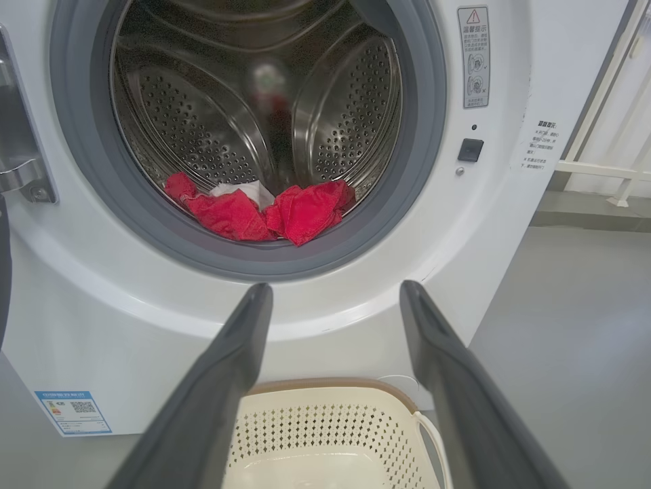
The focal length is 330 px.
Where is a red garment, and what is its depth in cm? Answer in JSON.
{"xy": [306, 211], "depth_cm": 41.6}
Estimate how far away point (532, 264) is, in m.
1.116
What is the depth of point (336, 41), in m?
0.531
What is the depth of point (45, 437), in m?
0.492
